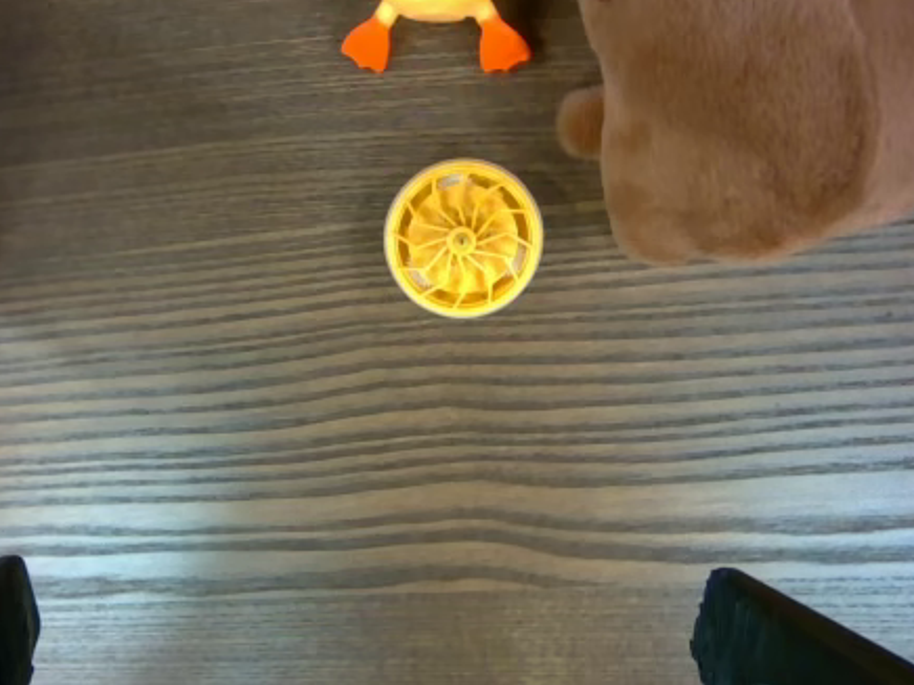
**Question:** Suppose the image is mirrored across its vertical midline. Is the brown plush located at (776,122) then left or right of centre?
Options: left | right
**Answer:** left

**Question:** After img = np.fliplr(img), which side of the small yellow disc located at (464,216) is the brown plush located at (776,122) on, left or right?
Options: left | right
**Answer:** left

